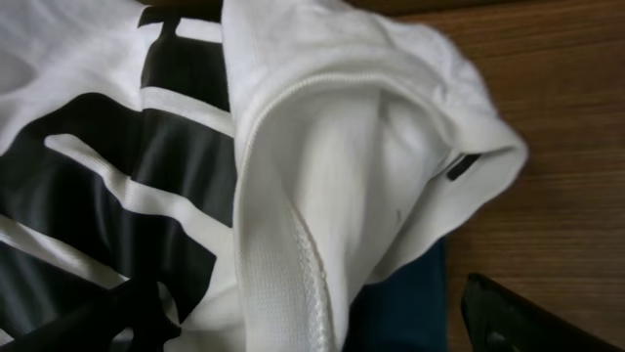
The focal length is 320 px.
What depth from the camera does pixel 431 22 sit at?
22.3 cm

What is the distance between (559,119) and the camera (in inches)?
7.64

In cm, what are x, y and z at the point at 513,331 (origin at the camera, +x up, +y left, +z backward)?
(-3.6, -4.6, -7.3)

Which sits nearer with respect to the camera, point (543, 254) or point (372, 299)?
point (372, 299)

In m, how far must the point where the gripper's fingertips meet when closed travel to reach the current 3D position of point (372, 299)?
0.051

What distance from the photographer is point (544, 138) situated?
0.639 ft

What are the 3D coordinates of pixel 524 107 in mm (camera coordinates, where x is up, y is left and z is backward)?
(44, -135, -200)

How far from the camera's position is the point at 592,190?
0.184 meters

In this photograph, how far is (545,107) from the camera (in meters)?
0.197

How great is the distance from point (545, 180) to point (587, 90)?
0.062 meters

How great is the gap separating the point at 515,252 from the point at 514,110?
0.089 meters

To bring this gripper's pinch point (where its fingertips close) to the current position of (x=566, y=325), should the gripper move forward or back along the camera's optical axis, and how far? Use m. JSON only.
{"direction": "back", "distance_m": 0.031}

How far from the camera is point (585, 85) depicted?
194mm

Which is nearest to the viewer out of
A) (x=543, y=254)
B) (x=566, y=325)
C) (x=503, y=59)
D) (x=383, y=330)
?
(x=566, y=325)

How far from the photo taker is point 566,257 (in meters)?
0.182

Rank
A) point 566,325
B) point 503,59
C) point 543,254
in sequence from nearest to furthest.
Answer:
point 566,325, point 543,254, point 503,59

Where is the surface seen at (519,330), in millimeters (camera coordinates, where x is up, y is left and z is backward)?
(-34, -46, -70)

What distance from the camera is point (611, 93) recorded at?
7.47 inches

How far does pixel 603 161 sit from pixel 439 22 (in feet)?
0.439

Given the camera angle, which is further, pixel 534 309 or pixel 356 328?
pixel 356 328

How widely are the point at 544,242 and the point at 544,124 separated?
0.239ft

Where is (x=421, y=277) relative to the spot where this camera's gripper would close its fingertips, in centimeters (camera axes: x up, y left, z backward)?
(-0.9, -4.7, -4.0)

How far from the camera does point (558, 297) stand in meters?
0.179

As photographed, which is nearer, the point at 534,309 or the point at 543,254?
the point at 534,309

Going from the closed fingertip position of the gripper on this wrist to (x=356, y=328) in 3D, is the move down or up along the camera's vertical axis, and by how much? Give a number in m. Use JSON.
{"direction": "down", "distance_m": 0.030}

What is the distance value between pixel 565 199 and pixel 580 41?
0.102m
